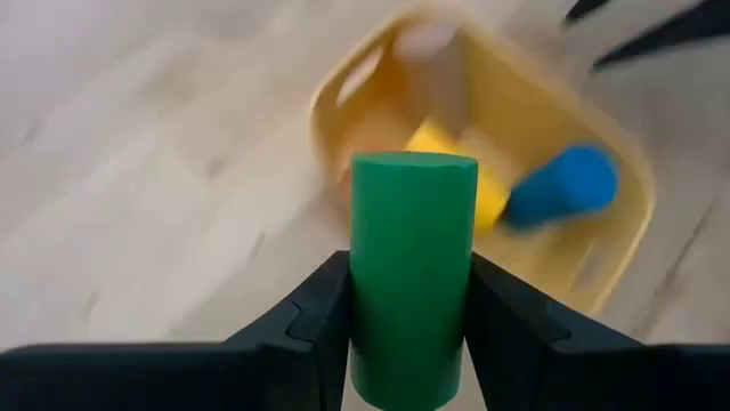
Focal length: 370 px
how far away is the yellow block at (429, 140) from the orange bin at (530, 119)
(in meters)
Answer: 0.056 m
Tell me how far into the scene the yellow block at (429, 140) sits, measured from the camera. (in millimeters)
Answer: 194 mm
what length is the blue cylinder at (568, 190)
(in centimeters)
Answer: 5.1 cm
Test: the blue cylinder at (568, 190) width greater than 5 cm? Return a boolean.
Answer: false
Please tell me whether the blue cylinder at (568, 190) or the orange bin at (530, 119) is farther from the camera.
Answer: the orange bin
